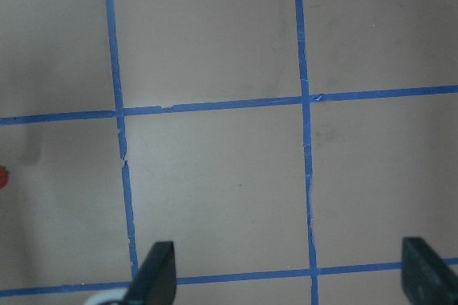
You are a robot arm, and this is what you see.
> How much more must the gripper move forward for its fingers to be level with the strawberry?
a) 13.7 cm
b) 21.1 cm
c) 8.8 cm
b)
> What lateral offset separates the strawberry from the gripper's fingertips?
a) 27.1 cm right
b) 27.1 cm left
b)
